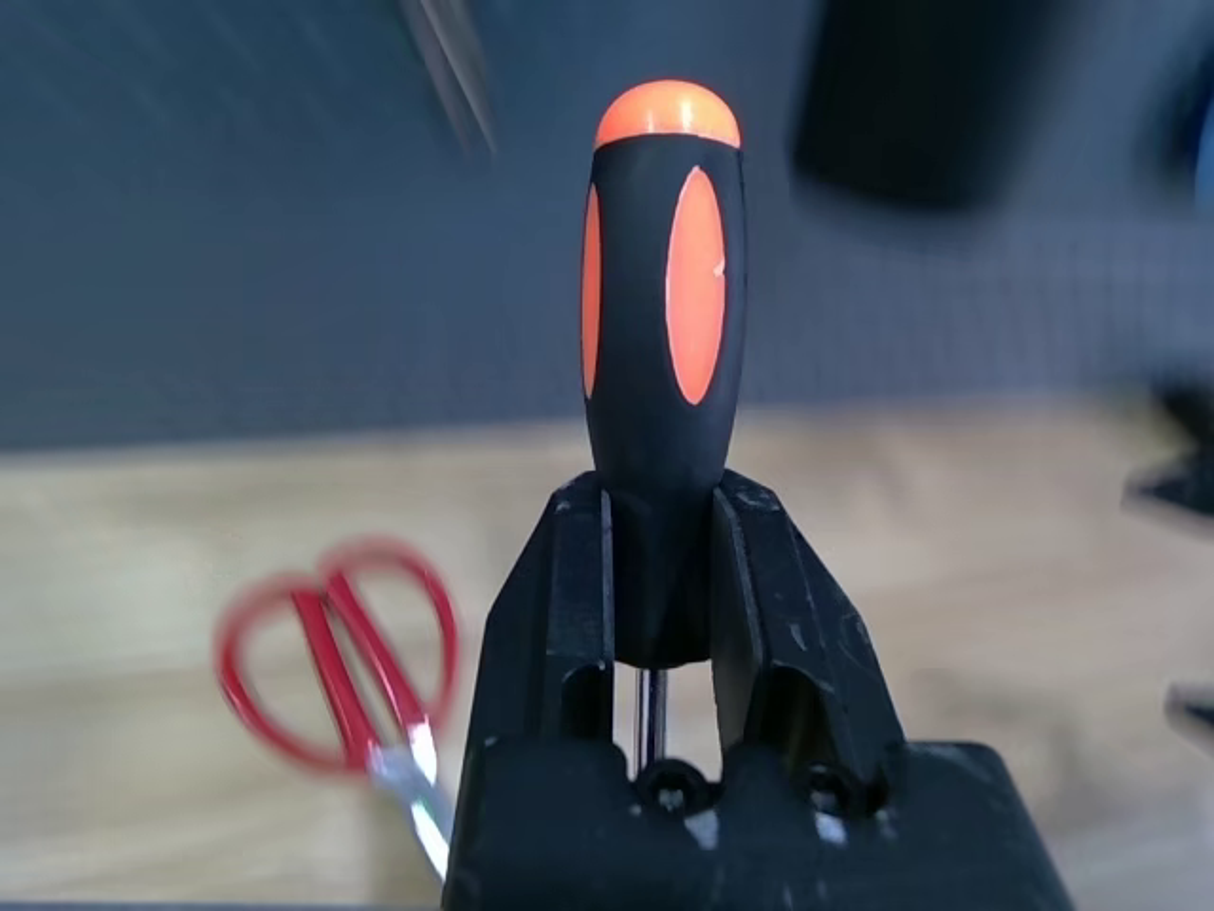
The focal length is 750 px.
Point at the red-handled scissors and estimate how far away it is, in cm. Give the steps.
Position in the image: (327, 598)
Opposite edges: (315, 769), (449, 596)
Size in the image = sqrt((449 - 315)^2 + (769 - 596)^2) = 219 px
Real size: about 8.0 cm
Depth = focal length * real size / size in the image = 750 * 8.0 / 219 = 27.4 cm
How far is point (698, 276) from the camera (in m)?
0.111
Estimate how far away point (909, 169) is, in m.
0.182
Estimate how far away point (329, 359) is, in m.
0.307
